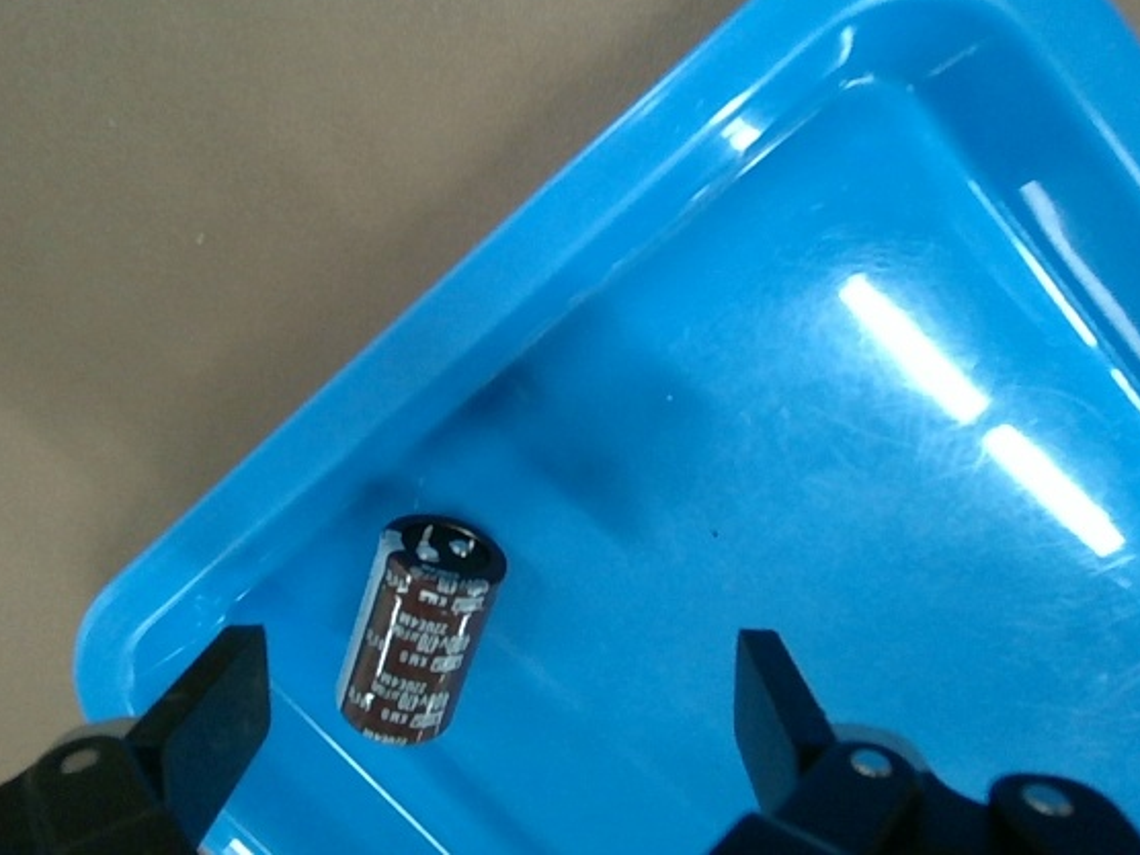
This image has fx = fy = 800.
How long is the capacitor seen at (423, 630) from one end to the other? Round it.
5 cm.

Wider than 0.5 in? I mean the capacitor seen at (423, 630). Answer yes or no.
Yes.

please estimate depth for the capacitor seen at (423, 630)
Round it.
17 cm.

